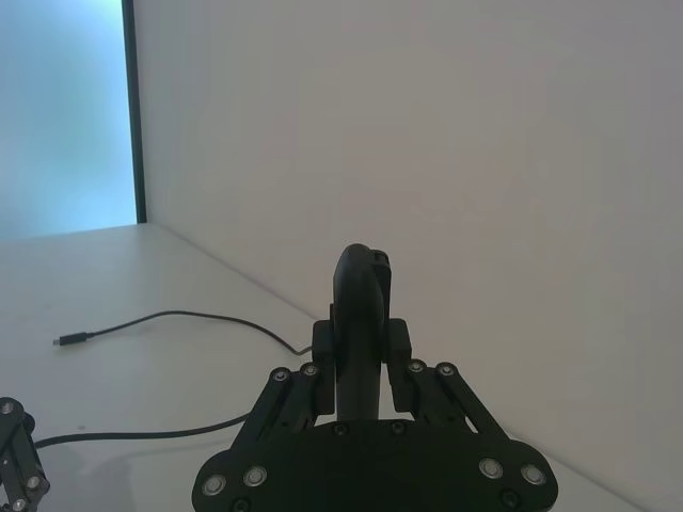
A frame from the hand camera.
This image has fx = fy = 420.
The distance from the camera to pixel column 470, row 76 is 0.410 m.
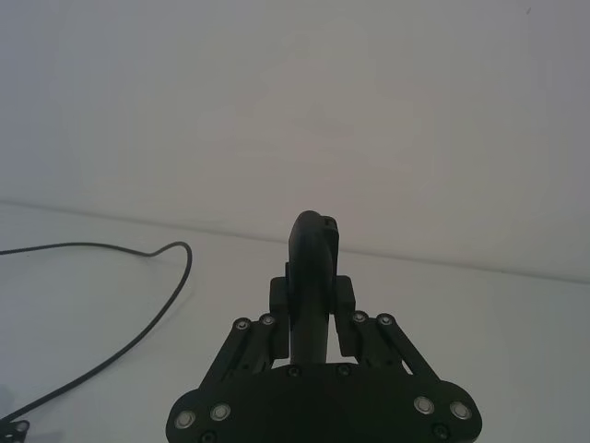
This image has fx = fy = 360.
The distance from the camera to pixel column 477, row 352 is 0.316 m.
